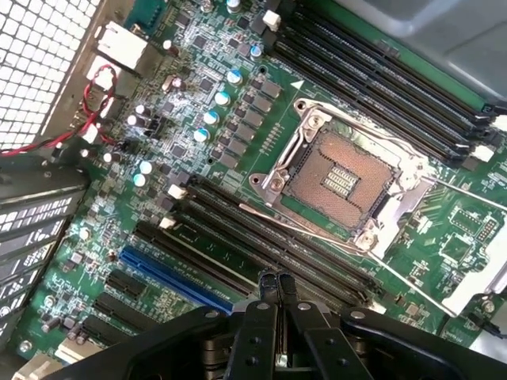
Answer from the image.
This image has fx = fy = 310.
1. What gripper opening do I need for the empty processor socket? Round it. Don't use digits.
six centimetres
2. i need the depth for the empty processor socket
Round it. Don't use digits.
twenty centimetres
